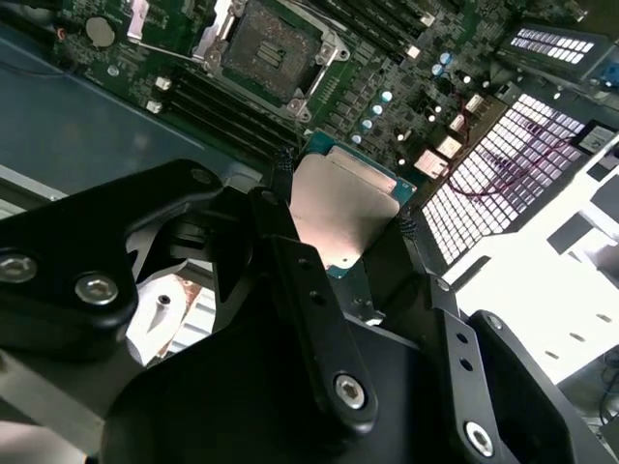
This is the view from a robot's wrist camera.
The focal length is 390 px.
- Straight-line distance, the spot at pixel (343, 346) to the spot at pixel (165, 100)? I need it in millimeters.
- 283 mm
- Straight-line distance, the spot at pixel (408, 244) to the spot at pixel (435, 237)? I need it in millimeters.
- 156 mm
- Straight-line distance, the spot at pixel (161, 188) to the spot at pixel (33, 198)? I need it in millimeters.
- 135 mm
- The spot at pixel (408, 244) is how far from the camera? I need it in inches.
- 5.4 in
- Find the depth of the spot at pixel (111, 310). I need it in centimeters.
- 6.1 cm
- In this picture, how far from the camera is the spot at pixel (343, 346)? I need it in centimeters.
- 7.0 cm
